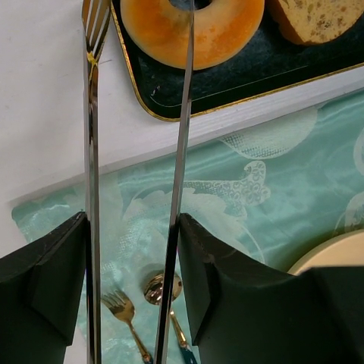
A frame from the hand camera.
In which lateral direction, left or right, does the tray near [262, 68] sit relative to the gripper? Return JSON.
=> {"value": "right"}
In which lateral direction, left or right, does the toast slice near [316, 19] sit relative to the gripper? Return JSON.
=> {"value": "right"}
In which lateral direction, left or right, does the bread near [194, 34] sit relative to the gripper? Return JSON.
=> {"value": "right"}
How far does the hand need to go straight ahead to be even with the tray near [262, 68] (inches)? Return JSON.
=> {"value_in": 5.8}
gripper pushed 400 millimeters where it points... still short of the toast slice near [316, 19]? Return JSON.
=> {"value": false}
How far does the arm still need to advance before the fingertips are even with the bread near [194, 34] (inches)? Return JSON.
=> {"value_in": 4.7}
